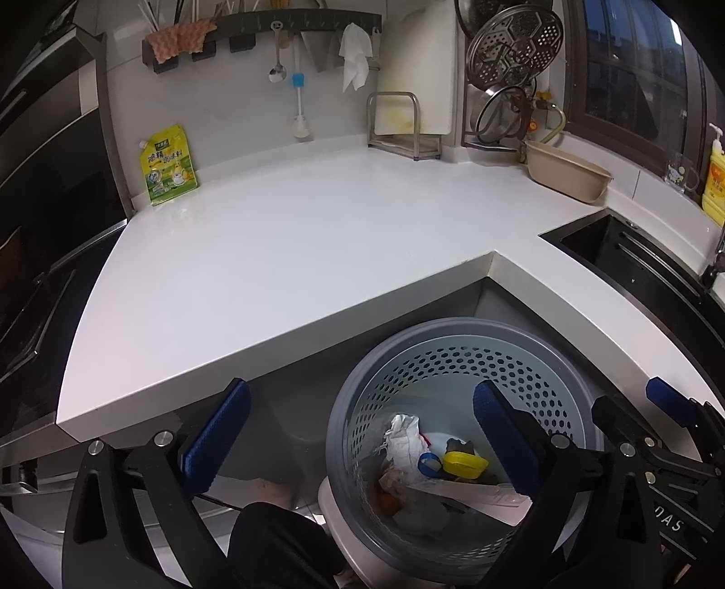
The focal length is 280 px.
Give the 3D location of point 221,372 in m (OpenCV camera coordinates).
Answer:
(-0.106, 0.052, 0.185)

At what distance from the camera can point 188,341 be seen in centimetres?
19.0

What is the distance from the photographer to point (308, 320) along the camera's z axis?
0.206 metres

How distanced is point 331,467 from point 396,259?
19.4 cm

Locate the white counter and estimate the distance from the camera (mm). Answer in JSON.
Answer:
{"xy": [272, 253], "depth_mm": 281}

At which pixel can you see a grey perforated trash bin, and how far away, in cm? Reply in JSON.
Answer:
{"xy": [358, 390], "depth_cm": 24.4}

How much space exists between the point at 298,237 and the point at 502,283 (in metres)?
0.238

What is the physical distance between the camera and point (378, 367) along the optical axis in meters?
0.267

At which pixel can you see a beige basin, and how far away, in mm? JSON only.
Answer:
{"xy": [565, 174], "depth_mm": 422}

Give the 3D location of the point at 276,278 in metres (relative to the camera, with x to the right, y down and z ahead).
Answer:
(-0.080, -0.023, 0.247)

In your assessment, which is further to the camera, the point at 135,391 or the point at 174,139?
the point at 174,139

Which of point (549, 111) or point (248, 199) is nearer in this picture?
point (248, 199)

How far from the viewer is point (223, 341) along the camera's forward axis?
0.190 meters

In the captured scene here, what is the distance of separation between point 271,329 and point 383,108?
26.72 inches

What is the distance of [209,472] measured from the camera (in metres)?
0.065

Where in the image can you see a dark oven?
(49,190)

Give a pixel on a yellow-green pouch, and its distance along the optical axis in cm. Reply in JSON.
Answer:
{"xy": [168, 165], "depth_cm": 47.1}

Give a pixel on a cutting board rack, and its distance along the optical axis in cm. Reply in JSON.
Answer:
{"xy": [402, 123], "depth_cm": 56.3}

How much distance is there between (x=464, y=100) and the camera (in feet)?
1.604

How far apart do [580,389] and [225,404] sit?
0.307m

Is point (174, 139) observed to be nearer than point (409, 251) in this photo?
No

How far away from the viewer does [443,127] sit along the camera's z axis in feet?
1.570

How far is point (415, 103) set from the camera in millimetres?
483
